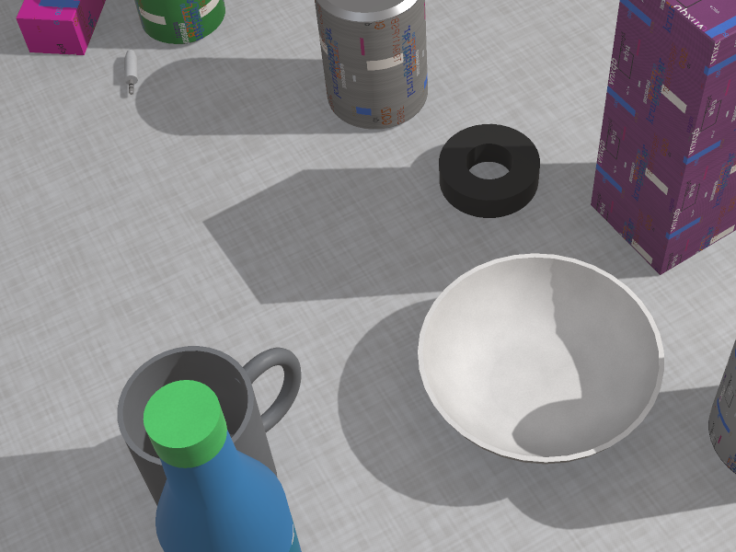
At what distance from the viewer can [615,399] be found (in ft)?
2.286

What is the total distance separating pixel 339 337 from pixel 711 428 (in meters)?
0.232

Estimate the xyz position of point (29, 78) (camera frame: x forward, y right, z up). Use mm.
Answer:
(903, -259, 151)

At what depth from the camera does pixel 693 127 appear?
25.48 inches

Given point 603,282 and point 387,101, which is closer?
point 603,282

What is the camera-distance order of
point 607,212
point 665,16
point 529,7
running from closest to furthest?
point 665,16 → point 607,212 → point 529,7

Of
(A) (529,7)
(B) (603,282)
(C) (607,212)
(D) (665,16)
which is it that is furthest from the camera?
(A) (529,7)

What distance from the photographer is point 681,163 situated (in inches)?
26.56

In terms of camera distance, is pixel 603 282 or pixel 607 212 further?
pixel 607 212

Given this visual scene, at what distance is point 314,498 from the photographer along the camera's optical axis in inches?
26.96

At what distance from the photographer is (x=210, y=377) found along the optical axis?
0.654m

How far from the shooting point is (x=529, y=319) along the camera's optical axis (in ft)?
2.417

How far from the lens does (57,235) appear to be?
811mm

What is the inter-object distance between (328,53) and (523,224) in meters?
0.176

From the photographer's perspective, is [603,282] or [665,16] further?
[603,282]

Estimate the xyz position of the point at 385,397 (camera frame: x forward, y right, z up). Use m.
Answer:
(0.720, 0.011, -0.074)

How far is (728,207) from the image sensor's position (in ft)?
2.440

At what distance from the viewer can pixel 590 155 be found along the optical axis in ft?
2.698

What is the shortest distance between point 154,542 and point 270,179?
0.273m

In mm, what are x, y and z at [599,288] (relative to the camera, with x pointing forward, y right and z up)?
(719, 141, -8)

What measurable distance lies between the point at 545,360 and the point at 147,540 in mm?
260

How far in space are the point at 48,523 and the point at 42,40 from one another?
39.7cm

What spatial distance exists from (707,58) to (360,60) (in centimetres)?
25.9
